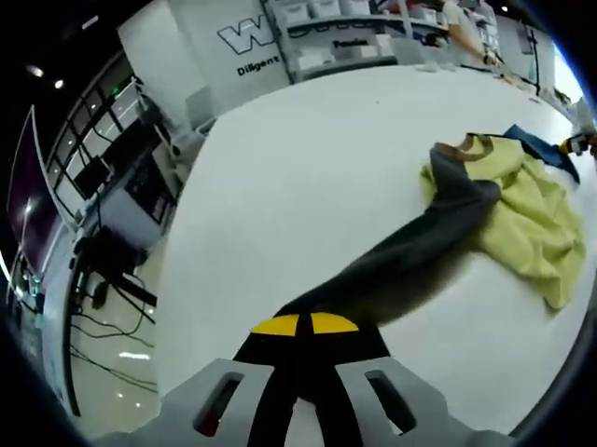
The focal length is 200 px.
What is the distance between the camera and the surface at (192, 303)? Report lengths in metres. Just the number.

0.186

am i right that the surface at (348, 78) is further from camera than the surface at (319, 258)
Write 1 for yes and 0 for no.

1

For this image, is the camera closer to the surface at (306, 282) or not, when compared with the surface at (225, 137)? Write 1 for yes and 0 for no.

1

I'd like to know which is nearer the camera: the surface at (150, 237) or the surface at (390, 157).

surface at (390, 157)

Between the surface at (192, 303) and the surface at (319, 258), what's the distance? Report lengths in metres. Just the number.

0.151

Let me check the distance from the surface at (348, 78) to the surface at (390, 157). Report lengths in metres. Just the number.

0.645

